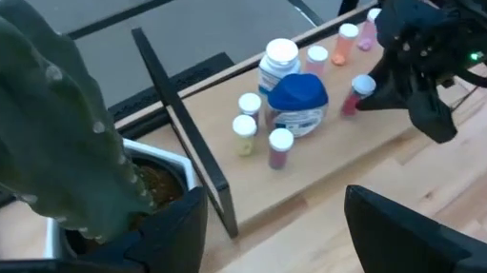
Gripper aimed at the tall green cactus, within 5 centimetres?
Answer:
No
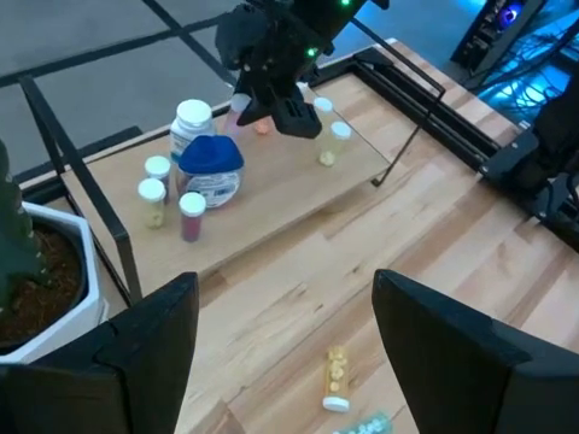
Gripper aimed at the white bottle located at (x=193, y=122), within 5 centimetres?
Answer:
No
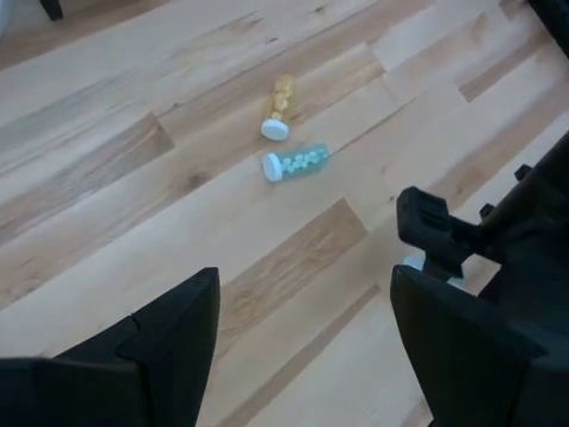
Gripper aimed at the yellow bottle, within 2 centimetres?
Answer:
Yes
